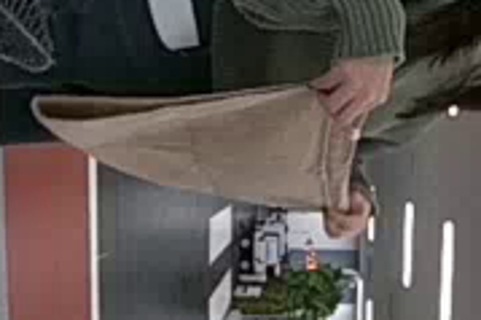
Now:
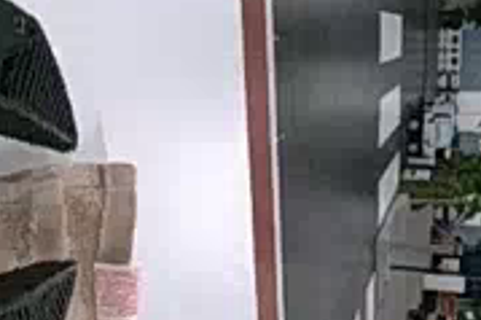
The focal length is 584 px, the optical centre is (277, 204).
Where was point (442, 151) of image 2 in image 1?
[272, 268]
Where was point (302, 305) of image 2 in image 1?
out of view
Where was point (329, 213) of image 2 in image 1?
out of view
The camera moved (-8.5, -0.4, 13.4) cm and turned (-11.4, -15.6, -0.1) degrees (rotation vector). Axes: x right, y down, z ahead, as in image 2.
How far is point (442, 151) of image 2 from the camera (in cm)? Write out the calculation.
Same point in image 1: (272, 268)
Lens distortion: small
Corrected for the turn = (272, 268) rotated by (11.4, 15.6, 0.1) degrees = (435, 151)
Parallax in x = 435 - 442 = -7 px, too small to triangulate
Depth by eye ≈ 935.4 cm
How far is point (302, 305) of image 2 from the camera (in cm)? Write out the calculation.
Same point in image 1: out of view, so can't triangulate
Depth by eye ≈ 385.2 cm
